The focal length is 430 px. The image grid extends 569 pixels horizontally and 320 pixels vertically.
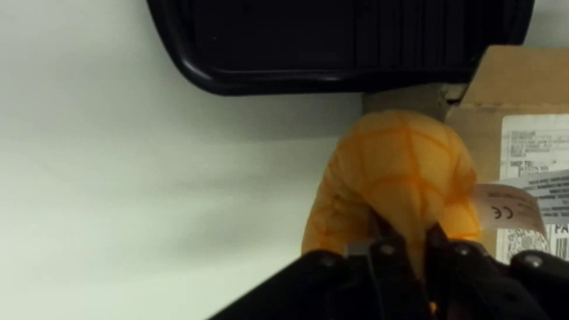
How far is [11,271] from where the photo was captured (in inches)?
10.37

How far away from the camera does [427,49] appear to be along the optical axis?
0.957ft

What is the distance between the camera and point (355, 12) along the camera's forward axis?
28.3 centimetres

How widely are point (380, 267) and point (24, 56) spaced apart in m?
0.24

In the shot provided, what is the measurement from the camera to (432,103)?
0.665 feet

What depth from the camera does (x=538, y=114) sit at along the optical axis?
187mm

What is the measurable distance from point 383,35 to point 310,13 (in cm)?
5.1

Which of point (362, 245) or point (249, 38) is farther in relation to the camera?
point (249, 38)

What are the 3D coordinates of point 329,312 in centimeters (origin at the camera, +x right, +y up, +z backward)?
(1.3, -4.3, -11.9)

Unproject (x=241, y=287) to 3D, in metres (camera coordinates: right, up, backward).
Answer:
(-0.029, -0.088, -0.293)

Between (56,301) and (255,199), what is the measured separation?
13.6 cm

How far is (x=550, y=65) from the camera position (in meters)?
0.18

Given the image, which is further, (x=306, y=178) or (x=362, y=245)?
(x=306, y=178)

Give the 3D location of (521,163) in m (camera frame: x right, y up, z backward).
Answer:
(0.109, -0.002, -0.190)

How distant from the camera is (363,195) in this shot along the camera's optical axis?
0.514ft

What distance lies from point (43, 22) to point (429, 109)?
0.718ft

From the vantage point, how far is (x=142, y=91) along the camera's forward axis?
270 mm

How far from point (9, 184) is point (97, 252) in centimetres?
6.2

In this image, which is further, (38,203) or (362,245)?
(38,203)

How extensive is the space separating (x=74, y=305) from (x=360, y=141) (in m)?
0.22

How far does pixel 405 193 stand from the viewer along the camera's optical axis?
0.15 meters
